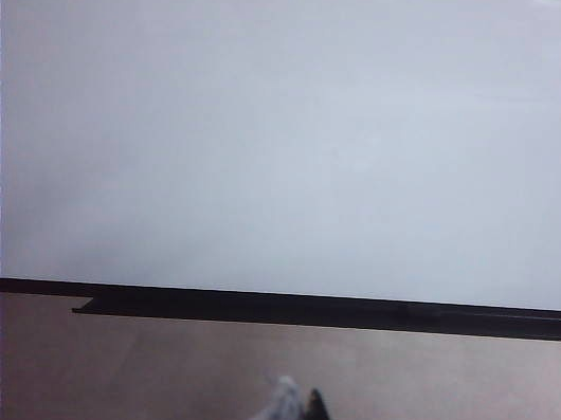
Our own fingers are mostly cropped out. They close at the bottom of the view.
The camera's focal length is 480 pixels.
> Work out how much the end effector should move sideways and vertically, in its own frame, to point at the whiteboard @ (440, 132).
7.9 centimeters to the right, 4.6 centimeters down
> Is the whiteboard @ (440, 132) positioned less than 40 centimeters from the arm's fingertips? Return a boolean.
True
